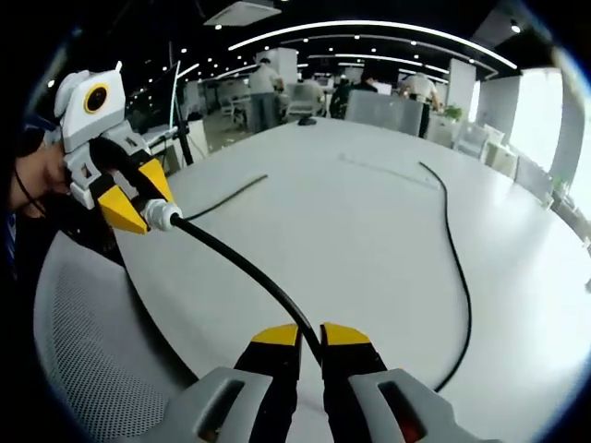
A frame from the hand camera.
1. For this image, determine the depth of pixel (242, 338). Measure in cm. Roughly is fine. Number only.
18
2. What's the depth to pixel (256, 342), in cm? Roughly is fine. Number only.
8
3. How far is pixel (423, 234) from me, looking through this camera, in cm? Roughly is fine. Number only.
30
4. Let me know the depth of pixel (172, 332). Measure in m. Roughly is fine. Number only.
0.18
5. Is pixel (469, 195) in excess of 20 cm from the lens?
yes
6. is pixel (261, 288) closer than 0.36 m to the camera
yes
